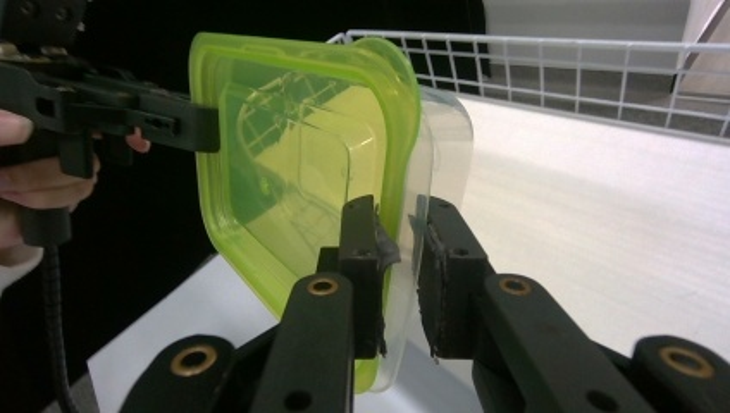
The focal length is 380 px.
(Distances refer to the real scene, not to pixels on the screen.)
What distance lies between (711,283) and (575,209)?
0.064m

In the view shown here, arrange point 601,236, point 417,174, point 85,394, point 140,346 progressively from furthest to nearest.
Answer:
point 85,394 → point 140,346 → point 601,236 → point 417,174

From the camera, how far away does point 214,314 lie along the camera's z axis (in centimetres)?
51.4

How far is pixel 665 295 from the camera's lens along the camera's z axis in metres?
0.164

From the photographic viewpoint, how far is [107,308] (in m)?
1.152

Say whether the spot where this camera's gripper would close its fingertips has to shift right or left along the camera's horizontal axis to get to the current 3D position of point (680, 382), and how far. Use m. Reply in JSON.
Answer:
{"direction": "right", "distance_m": 0.032}

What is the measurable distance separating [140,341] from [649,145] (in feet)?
2.014

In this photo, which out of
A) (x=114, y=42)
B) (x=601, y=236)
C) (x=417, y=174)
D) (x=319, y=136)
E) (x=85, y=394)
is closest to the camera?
(x=417, y=174)

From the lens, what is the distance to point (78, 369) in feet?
3.919

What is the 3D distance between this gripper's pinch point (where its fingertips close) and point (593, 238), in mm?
133

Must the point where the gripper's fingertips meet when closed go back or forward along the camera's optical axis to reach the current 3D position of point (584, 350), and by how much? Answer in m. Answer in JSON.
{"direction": "back", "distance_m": 0.064}

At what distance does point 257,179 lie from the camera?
19.0 cm

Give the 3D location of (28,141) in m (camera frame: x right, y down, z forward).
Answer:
(-0.176, -0.034, 0.194)

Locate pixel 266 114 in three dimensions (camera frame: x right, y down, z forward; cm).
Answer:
(-4.6, -4.3, 17.4)

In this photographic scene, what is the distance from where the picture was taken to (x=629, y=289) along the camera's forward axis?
0.169 meters

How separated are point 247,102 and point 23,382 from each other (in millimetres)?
1434

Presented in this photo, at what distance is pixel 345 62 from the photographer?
9.7 cm

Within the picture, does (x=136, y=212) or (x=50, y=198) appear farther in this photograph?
(x=136, y=212)

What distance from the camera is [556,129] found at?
0.828ft

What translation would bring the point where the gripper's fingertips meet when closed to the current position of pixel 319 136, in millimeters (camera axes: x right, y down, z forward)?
(-27, -35, 42)

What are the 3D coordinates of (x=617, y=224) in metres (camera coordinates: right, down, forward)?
(0.129, 0.009, 0.189)

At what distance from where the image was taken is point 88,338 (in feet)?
3.795

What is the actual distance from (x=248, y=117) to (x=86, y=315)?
50.33 inches

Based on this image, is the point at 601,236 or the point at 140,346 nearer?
the point at 601,236

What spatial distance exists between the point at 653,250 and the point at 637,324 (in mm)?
37

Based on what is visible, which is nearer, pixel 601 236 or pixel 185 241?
pixel 601 236

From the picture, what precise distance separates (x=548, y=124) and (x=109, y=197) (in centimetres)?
113.3
